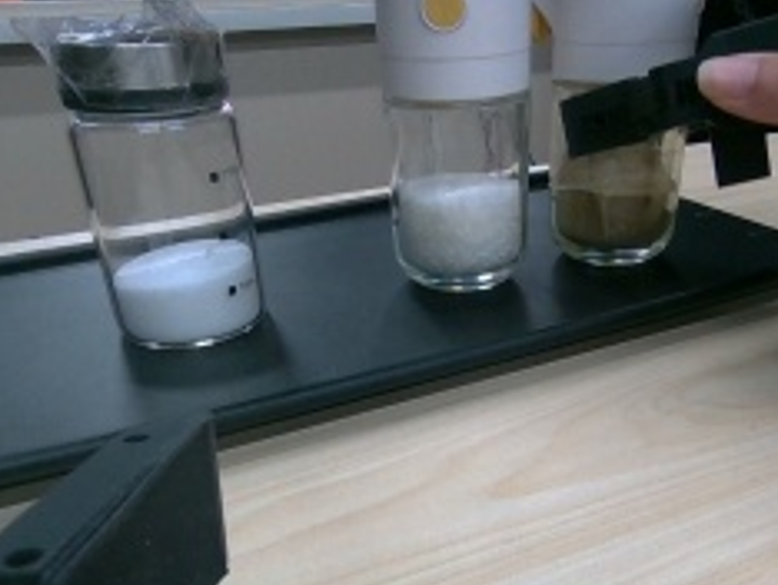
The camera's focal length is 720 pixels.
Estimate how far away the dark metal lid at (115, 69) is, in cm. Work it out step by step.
Actual size ≈ 5.0 cm
Endpoints: (58, 69), (221, 69)
Size in the image = 221 - 58 = 163 px
Depth = focal length · actual size / size in the image = 720 · 5.0 / 163 = 22.1 cm
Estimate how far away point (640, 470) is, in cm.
21.8
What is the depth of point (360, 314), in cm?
29.9
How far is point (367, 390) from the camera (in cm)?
24.3
